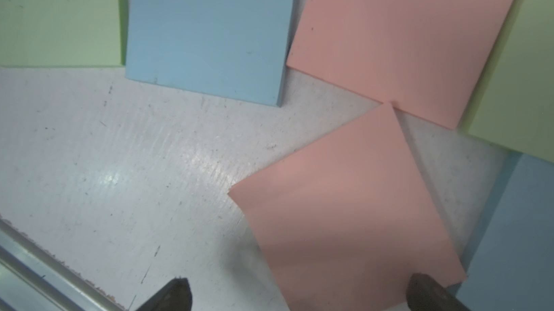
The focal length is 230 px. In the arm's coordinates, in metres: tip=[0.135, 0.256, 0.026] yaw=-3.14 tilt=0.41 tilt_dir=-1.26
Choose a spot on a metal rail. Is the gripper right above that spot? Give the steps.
Metal rail: at (12, 260)
Spot straight below the gripper: (292, 265)
Gap right in the picture ~ -0.169 m
Gap up in the picture ~ -0.014 m (measured parallel to the ground, though from here the point appears above the landing spot)
Picture right, in the arm's axes = (cos(yaw), sin(yaw)) = (cos(-3.14), sin(-3.14)) = (-1.000, -0.002)
Picture up, in the arm's axes = (-sin(yaw), cos(yaw)) = (0.002, -1.000)
Move = gap right * picture right + gap up * picture up = -0.169 * (-1.000, -0.002) + (-0.014) * (0.002, -1.000) = (0.169, 0.014) m
New position = tip + move = (0.135, 0.256) + (0.169, 0.014) = (0.304, 0.270) m
Distance to move = sqrt(0.169**2 + 0.014**2) = 0.170 m
Lined up (within 0.02 m)? 0.170 >= 0.02, so no
